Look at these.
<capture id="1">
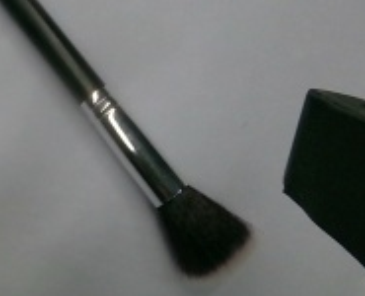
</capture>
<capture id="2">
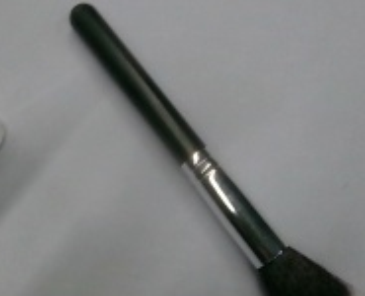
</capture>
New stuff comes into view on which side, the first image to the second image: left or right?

Left.

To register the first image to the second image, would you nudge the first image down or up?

Down.

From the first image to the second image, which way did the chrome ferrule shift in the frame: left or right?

Right.

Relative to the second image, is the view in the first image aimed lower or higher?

Lower.

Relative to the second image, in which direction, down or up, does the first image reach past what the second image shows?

Down.

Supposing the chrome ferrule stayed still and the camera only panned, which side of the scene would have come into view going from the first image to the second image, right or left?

Left.

